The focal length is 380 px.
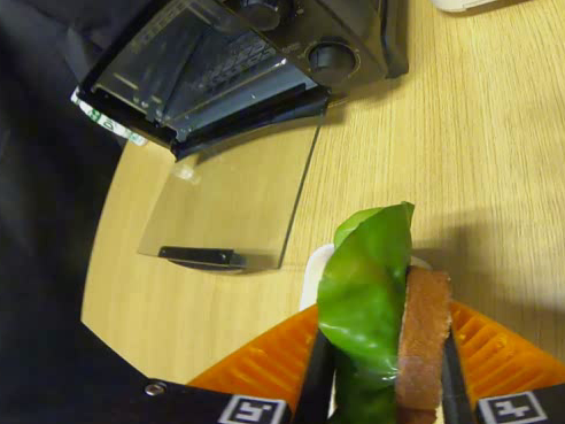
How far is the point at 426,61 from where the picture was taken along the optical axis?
0.269 metres

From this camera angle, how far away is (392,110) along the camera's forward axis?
0.288m

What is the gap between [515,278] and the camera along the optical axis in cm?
19.2

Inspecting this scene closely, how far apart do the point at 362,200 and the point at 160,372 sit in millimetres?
405

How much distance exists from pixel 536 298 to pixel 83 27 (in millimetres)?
1301

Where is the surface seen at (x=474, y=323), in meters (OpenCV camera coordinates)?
(0.061, 0.046, 0.110)

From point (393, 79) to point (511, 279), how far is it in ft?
0.689

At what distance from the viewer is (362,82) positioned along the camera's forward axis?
276 mm

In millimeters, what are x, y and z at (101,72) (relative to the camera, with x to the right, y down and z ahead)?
(-198, -149, 334)

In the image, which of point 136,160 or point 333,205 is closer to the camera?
point 333,205

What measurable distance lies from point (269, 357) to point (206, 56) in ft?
1.584

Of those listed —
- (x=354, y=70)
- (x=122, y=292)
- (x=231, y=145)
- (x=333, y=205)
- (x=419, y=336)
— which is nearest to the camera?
(x=419, y=336)

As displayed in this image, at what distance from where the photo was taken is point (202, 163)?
49.1 cm

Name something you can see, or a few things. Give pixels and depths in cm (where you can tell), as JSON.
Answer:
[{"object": "orange tray", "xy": [508, 361], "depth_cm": 8.6}, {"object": "food", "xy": [385, 332], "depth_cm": 10.9}, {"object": "oven", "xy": [255, 35]}]

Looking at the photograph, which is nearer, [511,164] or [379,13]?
[511,164]

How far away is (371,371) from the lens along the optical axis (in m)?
0.106

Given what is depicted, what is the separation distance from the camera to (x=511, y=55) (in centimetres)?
21.5

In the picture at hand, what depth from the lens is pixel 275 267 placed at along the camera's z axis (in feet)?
1.112
